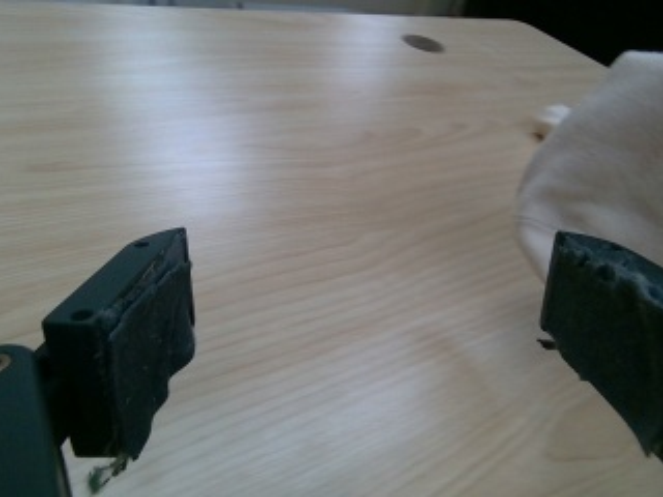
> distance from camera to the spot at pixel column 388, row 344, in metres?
Approximately 0.196 metres.
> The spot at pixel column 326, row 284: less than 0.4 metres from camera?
yes
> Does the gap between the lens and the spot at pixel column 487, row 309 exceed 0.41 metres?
no
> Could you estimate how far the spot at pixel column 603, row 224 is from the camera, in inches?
Estimated at 6.4 inches.
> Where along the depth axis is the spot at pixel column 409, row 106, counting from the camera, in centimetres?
The depth is 37.4 centimetres.
